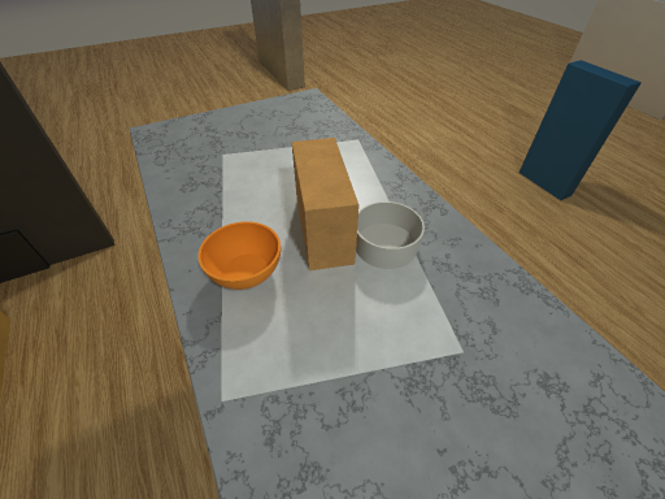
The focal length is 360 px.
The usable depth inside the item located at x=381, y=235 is 0.056 m.
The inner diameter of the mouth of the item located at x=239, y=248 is 0.135 m.
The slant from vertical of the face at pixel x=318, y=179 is 90°.
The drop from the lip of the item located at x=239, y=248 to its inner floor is 0.058 m.
